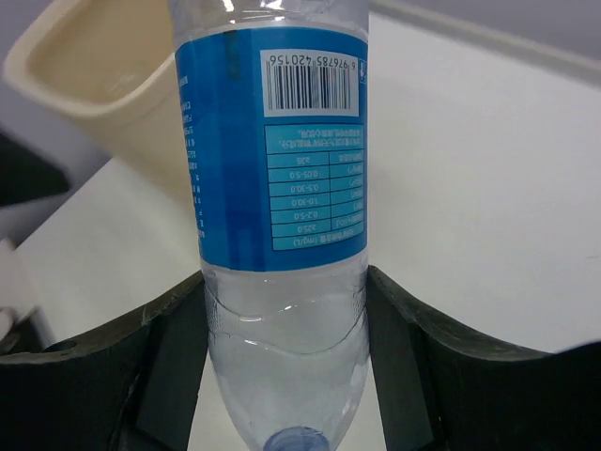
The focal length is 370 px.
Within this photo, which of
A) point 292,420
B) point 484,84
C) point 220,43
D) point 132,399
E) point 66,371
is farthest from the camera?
point 484,84

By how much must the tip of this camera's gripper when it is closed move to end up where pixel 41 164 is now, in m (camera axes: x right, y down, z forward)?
(-0.150, -0.057, 0.070)

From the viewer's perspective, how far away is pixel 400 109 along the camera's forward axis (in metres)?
0.51

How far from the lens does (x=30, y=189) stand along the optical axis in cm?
20.4

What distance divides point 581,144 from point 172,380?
0.49 m

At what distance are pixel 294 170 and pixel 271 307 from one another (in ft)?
0.14

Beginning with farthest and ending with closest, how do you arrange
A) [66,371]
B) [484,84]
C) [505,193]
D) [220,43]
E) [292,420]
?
1. [484,84]
2. [505,193]
3. [292,420]
4. [220,43]
5. [66,371]

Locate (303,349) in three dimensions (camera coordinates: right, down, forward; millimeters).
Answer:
(0, 38, 116)

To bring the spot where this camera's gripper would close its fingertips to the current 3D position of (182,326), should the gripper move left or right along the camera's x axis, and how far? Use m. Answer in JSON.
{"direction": "left", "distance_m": 0.030}

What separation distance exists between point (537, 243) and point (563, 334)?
0.301 feet

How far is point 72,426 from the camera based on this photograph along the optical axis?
0.198ft

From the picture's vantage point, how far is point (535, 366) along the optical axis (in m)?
0.04

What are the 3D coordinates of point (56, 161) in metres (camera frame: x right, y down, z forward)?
(-0.416, -0.114, 0.622)

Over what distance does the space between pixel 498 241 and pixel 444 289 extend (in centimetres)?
7.8

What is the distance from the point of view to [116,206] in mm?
581

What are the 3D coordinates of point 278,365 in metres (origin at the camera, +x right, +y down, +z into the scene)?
(-0.007, 0.043, 0.116)

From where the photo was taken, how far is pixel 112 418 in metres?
0.07

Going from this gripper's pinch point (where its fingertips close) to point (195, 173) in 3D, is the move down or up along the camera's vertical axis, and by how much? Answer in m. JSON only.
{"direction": "up", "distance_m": 0.036}

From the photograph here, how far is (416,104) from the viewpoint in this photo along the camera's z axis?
501 mm

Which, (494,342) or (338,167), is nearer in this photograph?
(494,342)

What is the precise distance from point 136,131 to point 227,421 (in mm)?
303

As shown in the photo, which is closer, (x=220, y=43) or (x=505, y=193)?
(x=220, y=43)

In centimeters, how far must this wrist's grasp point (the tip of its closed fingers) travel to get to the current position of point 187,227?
40.3

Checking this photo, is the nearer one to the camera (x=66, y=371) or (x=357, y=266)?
(x=66, y=371)

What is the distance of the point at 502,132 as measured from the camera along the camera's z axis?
0.45m

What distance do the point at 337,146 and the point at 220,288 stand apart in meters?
0.06

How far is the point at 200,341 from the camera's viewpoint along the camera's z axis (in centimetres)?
12.4
